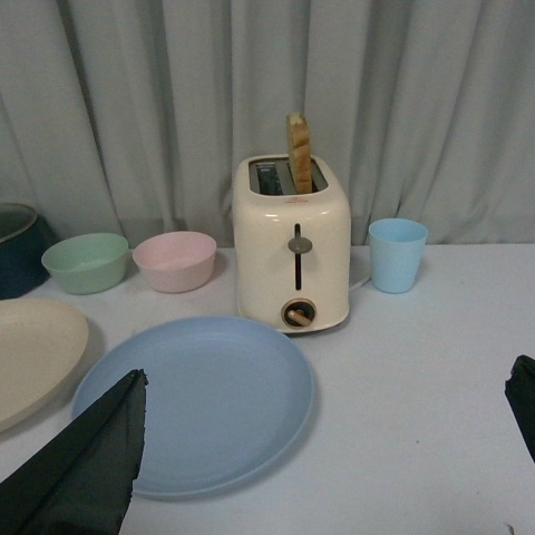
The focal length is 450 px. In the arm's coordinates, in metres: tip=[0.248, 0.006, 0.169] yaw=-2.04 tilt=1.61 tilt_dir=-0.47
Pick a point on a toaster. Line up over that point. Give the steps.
Toaster: at (291, 236)
Going straight down, the gripper lands: below the image
Error right in the image ≈ 0.005 m
Error up in the image ≈ 0.341 m
Image right, in the arm's axes = (cos(yaw), sin(yaw)) = (cos(-2.04), sin(-2.04)) = (-0.452, -0.892)
Image up, in the arm's axes = (-sin(yaw), cos(yaw)) = (0.892, -0.452)
Move = error right × image right + error up × image up = 0.005 × (-0.452, -0.892) + 0.341 × (0.892, -0.452) = (0.302, -0.159) m
Target = tip + move = (0.248, 0.006) + (0.302, -0.159) = (0.550, -0.153) m
Distance to move = √(0.302² + (-0.159)²) = 0.341 m
Lined up before the move (within 0.02 m)? 0.341 ≥ 0.02, so no
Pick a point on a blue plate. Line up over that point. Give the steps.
Blue plate: at (232, 385)
Going straight down, the gripper lands: below the image
Error right in the image ≈ -0.059 m
Error up in the image ≈ 0.272 m
Image right, in the arm's axes = (cos(yaw), sin(yaw)) = (cos(-2.04), sin(-2.04)) = (-0.452, -0.892)
Image up, in the arm's axes = (-sin(yaw), cos(yaw)) = (0.892, -0.452)
Move = error right × image right + error up × image up = -0.059 × (-0.452, -0.892) + 0.272 × (0.892, -0.452) = (0.269, -0.070) m
Target = tip + move = (0.248, 0.006) + (0.269, -0.070) = (0.517, -0.064) m
Distance to move = √(0.269² + (-0.070)²) = 0.278 m
Lined up before the move (within 0.02 m)? 0.278 ≥ 0.02, so no
